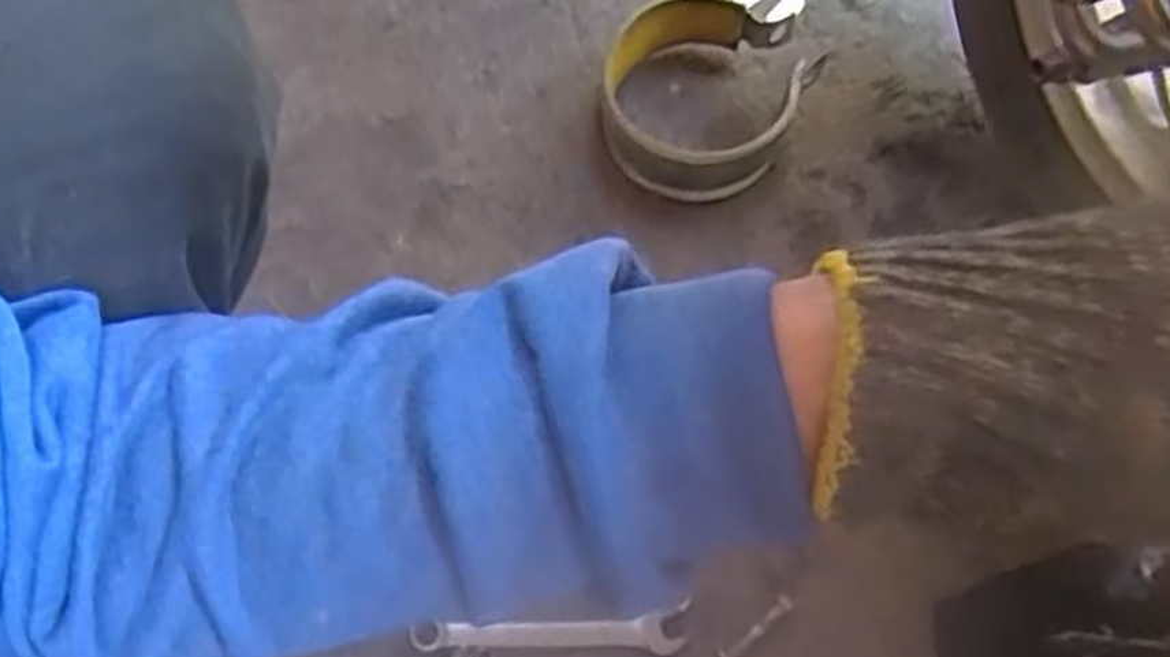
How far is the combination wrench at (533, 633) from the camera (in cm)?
57.1
